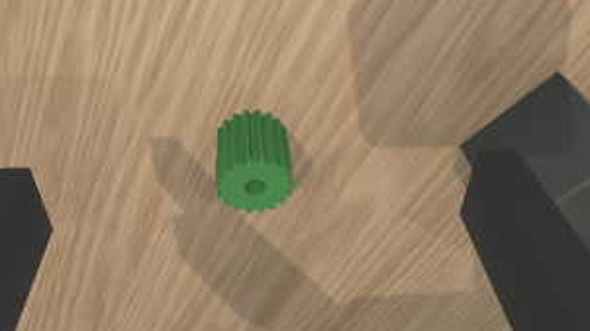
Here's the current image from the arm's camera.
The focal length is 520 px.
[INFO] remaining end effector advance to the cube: 2.1 cm.
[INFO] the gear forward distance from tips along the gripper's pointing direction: 3.2 cm.
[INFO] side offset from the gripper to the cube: 8.7 cm to the right.
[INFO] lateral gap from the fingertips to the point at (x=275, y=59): 0.7 cm to the right.
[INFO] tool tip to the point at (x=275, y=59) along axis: 5.2 cm.
